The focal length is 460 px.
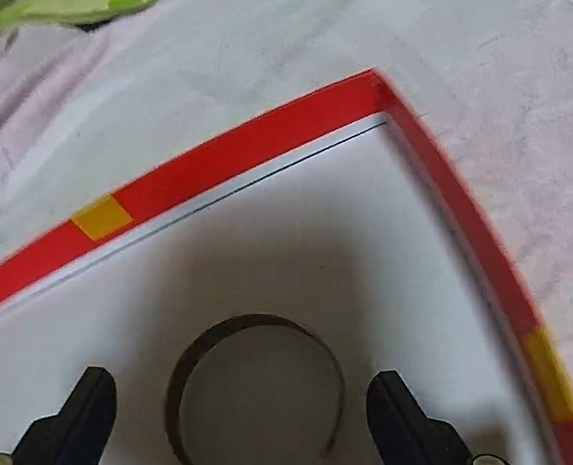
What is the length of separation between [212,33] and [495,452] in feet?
1.032

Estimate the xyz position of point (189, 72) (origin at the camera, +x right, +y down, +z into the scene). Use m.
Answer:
(-0.064, -0.111, 0.296)

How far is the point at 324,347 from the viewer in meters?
0.147

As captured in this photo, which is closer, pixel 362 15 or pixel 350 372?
pixel 350 372

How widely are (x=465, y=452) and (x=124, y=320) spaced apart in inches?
5.87

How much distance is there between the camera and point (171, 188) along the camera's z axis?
194 millimetres

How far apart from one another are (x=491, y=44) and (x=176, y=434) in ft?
0.754

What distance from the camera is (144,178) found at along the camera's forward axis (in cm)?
18.9

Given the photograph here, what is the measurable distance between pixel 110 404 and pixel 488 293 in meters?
0.117

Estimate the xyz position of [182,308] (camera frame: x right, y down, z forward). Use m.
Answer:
(-0.041, 0.030, 0.177)

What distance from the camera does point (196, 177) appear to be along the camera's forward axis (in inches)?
7.60

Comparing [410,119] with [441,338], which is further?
[410,119]

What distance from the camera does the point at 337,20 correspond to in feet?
0.846

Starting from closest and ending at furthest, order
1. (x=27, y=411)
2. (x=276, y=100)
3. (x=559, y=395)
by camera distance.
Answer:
(x=559, y=395) → (x=27, y=411) → (x=276, y=100)

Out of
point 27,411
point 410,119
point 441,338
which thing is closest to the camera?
point 441,338

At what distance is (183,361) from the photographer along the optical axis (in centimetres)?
15.9

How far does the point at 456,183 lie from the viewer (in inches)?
5.36

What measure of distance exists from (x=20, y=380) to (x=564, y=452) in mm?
231

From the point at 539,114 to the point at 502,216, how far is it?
0.058 m

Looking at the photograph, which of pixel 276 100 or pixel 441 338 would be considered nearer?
pixel 441 338

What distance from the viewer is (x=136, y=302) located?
0.612ft

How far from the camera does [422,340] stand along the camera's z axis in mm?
138

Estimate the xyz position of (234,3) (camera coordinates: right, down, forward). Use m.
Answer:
(-0.037, -0.183, 0.329)
